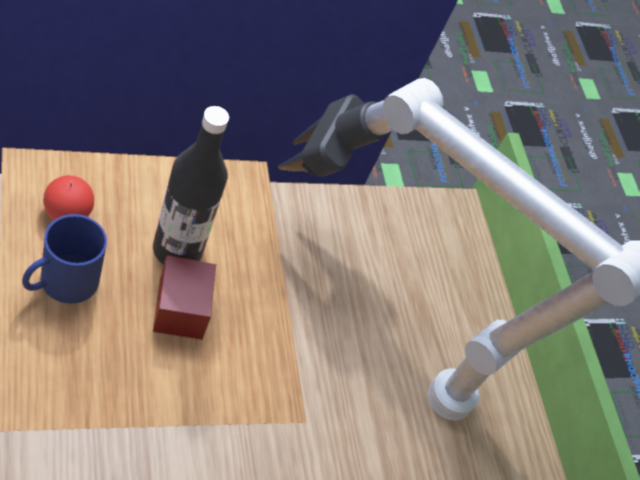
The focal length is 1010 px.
Let me check the distance from the mug at column 71, row 247 to the box at column 184, row 298. (Unit: metres) Just the number.
Answer: 0.19
How much jaw opening does the mug at column 71, row 247 require in metres? Just the number.
Answer: 0.08
Please, the length of the mug at column 71, row 247 in metres? Just the number.
Answer: 0.12
I'm about to grab the box at column 184, row 298. How wide is it in metres? Just the number.
Answer: 0.07
narrower than 0.1 meters, the bottle at column 193, row 193?
Answer: Yes
Looking at this photo, what's the depth of the box at column 184, row 298 in metres? Just the number.
Answer: 1.39
Please tell me how long the box at column 184, row 298 is. (Unit: metres) Just the number.
Answer: 0.11
